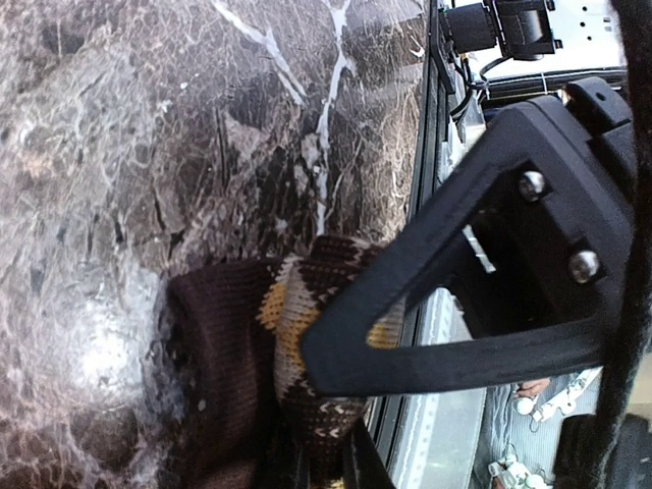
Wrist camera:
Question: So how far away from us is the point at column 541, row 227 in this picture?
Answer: 0.068 m

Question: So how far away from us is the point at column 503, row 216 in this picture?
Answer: 0.079 m

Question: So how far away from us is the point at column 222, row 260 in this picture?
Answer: 0.089 m

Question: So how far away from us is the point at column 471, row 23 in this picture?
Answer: 0.340 m

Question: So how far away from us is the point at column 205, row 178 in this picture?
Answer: 0.085 m

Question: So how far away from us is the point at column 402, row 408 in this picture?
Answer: 0.195 m

